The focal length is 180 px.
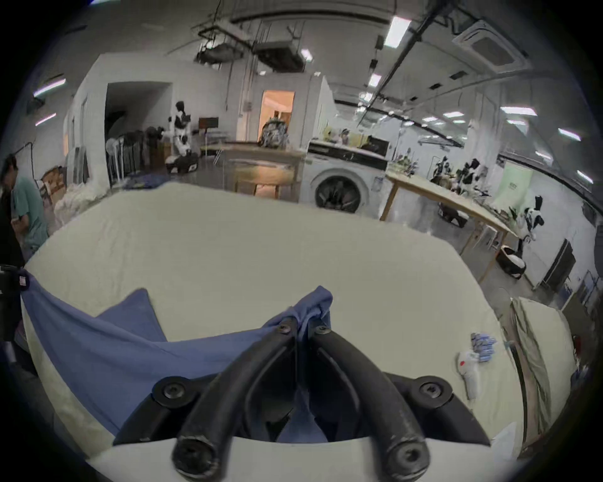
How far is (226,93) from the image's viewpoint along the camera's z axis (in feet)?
13.881

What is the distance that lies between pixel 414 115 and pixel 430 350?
8.978 metres

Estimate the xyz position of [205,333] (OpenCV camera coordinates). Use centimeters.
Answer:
(-18.4, 17.8, 28.4)

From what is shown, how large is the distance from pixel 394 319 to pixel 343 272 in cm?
19.1

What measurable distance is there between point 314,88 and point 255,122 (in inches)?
93.56

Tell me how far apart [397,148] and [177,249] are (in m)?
8.402

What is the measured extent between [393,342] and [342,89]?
8.931 m

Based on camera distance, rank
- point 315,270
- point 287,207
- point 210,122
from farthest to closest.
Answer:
point 210,122
point 287,207
point 315,270

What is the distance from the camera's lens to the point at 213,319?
0.313m

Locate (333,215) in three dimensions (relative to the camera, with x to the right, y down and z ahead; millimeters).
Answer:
(146, -118, 801)

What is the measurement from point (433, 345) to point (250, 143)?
76.49 inches

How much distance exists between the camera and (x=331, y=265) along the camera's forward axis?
50.7 cm

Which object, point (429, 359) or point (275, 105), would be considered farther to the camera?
point (275, 105)

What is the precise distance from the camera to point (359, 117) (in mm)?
6273

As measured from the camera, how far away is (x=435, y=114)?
4.983 meters

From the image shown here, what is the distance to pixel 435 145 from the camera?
546.0cm

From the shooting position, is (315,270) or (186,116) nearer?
(315,270)

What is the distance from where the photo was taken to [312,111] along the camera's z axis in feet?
16.078

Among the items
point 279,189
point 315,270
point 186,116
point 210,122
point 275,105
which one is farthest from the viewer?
point 275,105

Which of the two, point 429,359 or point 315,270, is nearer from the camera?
point 429,359

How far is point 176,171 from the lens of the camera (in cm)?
291.2

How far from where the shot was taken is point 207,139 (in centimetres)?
427.6

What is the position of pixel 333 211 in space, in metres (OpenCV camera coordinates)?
(0.154, -0.141, 0.838)
